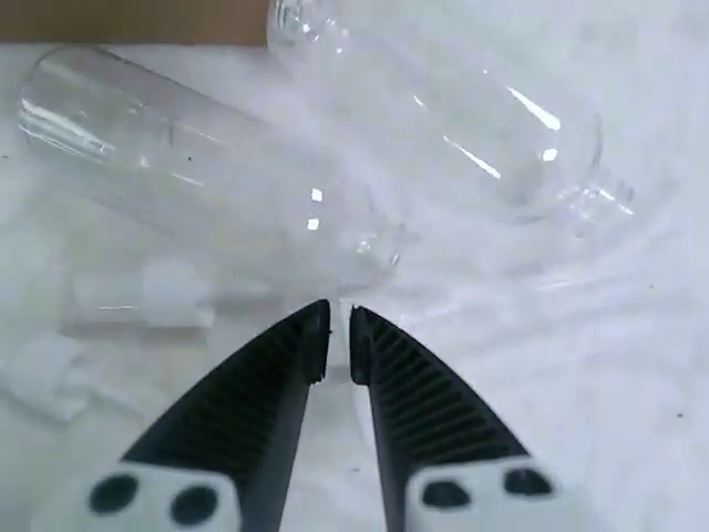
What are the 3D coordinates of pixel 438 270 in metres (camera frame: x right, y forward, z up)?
(0.025, 0.167, -0.002)

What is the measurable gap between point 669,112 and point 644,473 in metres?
0.119

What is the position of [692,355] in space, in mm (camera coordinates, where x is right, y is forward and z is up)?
(106, 161, -29)

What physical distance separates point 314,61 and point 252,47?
24mm

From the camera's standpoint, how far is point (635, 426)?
6.29 inches

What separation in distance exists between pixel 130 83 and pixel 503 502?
179 mm

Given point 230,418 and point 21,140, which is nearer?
point 230,418

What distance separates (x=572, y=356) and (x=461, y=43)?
11.3cm

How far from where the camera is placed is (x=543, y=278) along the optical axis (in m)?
0.166

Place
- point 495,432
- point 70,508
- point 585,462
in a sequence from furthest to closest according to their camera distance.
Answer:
1. point 585,462
2. point 495,432
3. point 70,508

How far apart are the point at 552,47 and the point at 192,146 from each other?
0.428ft

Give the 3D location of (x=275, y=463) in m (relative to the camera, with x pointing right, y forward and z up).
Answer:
(-0.016, 0.092, -0.036)

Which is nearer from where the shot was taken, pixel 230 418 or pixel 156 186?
pixel 230 418

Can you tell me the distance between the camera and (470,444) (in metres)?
0.089

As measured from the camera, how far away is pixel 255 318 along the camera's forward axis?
16.9cm

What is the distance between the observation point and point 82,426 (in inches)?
6.59

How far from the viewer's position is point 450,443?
0.090 metres

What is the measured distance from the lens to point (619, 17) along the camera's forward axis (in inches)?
6.88

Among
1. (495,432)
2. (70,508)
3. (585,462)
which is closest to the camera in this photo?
(70,508)

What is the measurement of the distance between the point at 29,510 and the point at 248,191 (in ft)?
0.424

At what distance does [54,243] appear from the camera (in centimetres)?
17.4

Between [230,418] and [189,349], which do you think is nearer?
[230,418]

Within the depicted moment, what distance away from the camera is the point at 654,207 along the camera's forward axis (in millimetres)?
167
